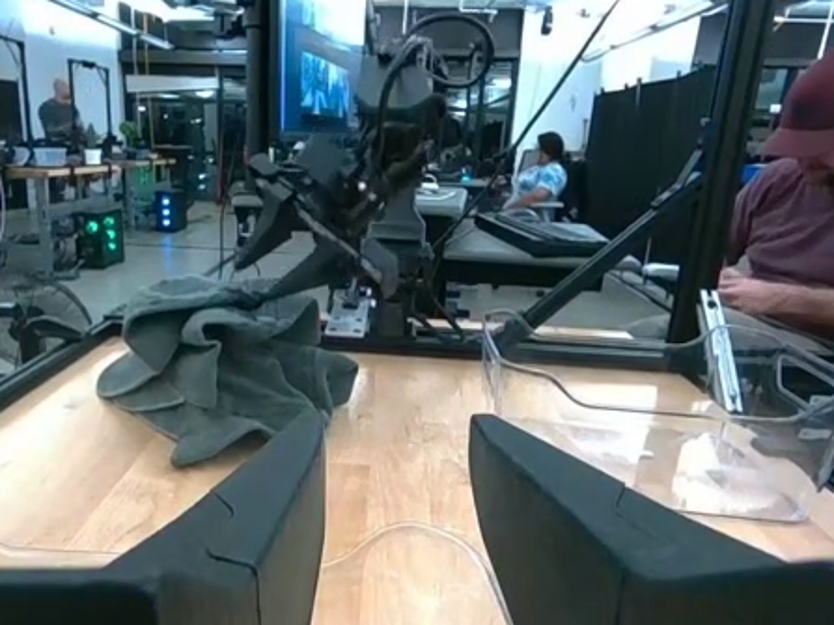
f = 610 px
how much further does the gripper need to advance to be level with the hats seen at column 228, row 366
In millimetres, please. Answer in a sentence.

In the pointing direction, the distance still to close between the jaws and the hats seen at column 228, row 366 is 385 millimetres.

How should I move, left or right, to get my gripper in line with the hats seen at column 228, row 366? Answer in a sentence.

To line up with the hats seen at column 228, row 366, the gripper must shift left.

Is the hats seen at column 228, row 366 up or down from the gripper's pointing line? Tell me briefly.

The gripper should go down.

